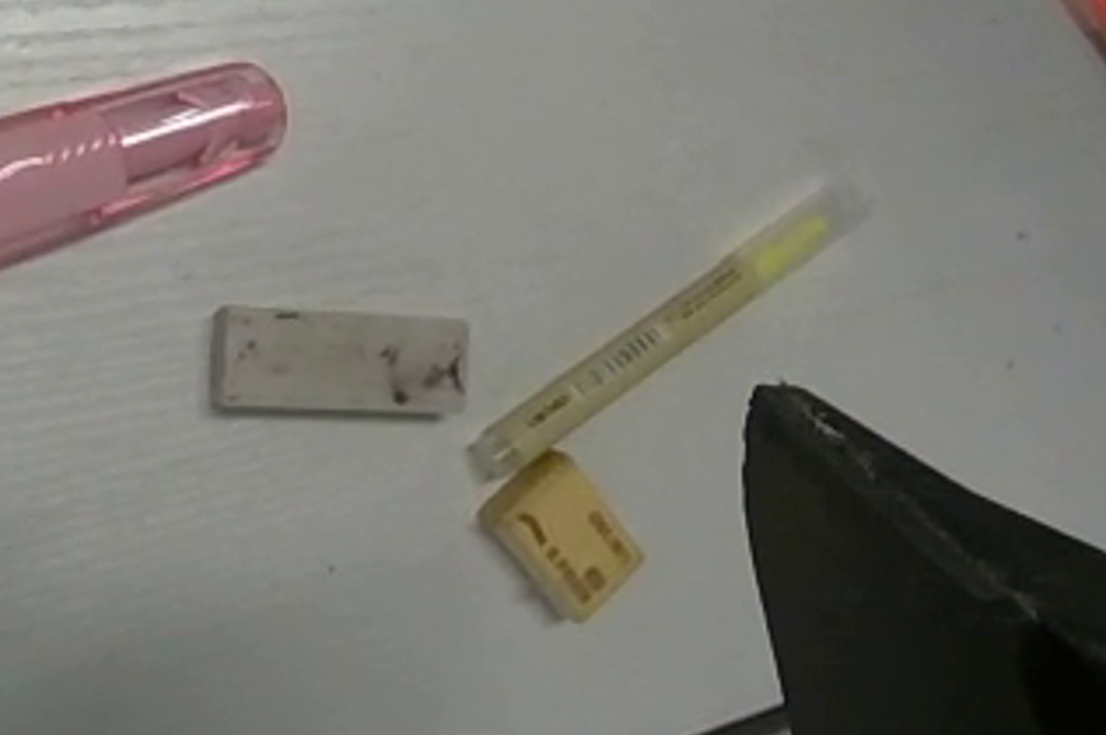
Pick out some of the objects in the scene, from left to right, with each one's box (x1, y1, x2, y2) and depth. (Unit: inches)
white eraser: [214, 304, 469, 416], 11.1 in
yellow highlighter: [469, 182, 868, 483], 13.7 in
small yellow eraser: [480, 452, 644, 623], 12.0 in

